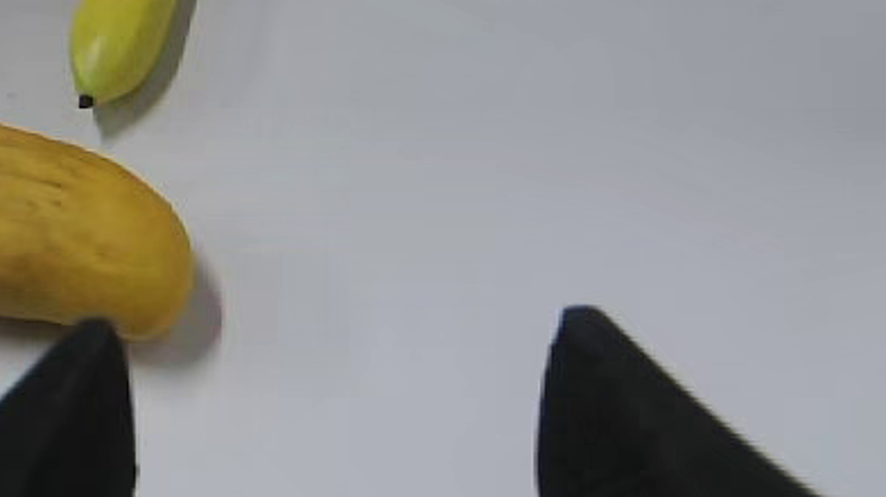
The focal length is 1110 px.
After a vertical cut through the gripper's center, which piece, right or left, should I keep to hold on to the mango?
left
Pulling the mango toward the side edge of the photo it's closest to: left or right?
left
